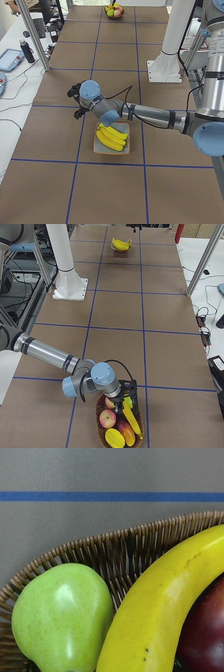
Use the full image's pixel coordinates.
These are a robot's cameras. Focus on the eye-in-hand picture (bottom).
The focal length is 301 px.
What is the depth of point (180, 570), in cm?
18.8
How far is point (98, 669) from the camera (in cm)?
15.7
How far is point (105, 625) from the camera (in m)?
0.205
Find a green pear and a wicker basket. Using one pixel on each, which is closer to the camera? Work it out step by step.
Green pear: at (63, 621), depth ≈ 19.5 cm
Wicker basket: at (109, 550), depth ≈ 26.1 cm
Compare the depths: 19.5 < 26.1
Closer: green pear
